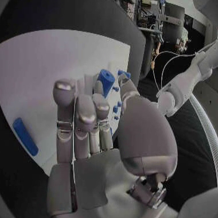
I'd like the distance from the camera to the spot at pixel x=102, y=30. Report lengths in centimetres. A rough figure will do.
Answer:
14 centimetres.
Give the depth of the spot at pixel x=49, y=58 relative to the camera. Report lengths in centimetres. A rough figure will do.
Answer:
7 centimetres.
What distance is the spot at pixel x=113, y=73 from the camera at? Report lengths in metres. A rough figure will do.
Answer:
0.22 metres.
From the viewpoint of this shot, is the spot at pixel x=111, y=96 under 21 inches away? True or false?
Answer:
True.
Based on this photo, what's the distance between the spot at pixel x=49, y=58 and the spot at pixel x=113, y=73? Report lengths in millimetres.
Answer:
174 millimetres.
